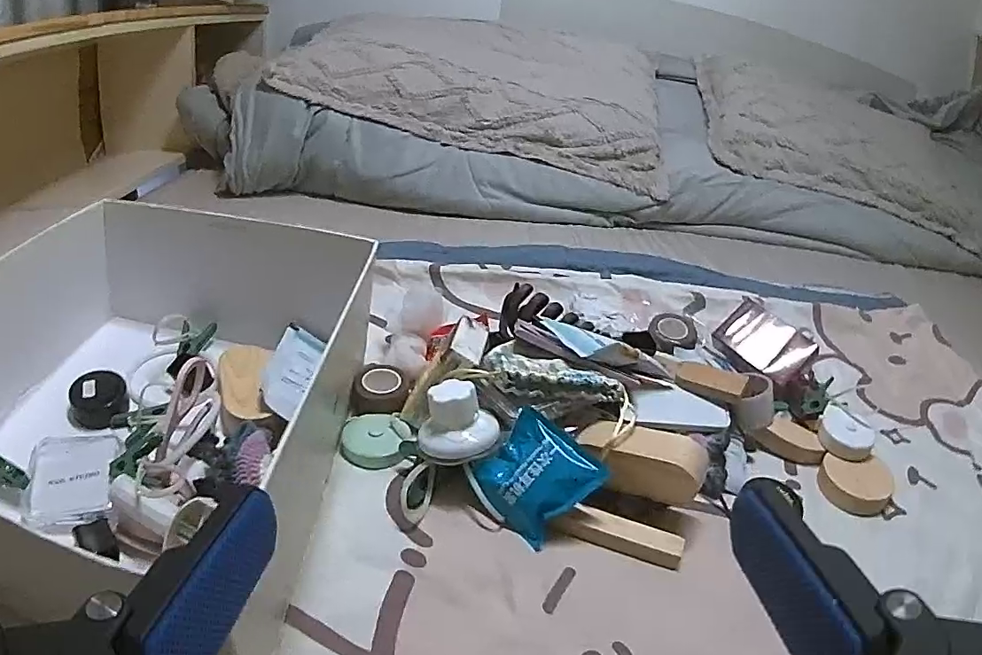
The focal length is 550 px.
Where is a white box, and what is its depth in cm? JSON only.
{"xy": [52, 321], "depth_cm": 33.0}
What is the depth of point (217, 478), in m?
0.266
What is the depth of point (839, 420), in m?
0.381
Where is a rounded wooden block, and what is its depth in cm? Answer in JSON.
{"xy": [860, 488], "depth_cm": 32.9}
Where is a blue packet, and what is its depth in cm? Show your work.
Position in the image: (540, 472)
Opposite edges: (495, 516), (570, 437)
Apparent size = sqrt((570 - 495)^2 + (516 - 437)^2) = 109 px
Actual size ≈ 6.5 cm
Depth = focal length * actual size / apparent size = 550 * 6.5 / 109 = 32.8 cm
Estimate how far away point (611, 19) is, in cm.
107.3
